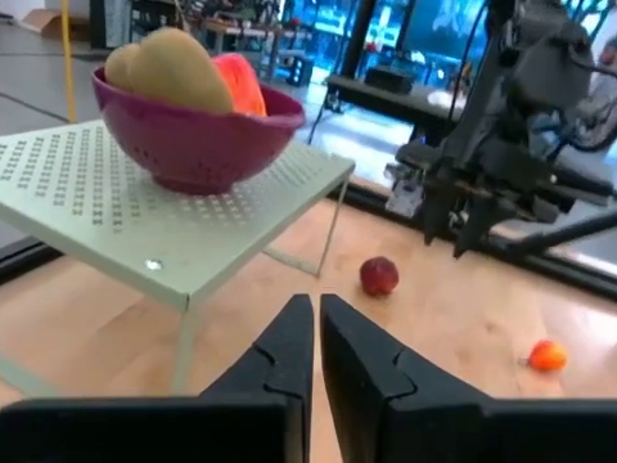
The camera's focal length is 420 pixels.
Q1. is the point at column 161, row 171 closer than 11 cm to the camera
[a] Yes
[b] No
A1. [b] No

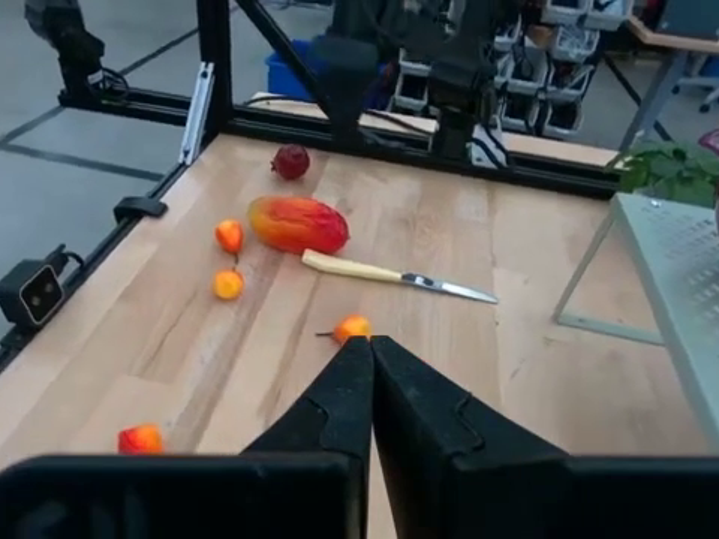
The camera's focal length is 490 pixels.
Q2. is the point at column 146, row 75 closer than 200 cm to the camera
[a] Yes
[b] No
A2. [b] No

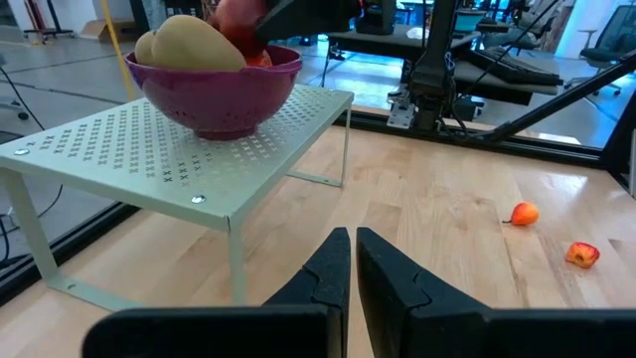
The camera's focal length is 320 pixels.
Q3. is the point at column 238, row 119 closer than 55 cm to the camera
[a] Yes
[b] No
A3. [a] Yes

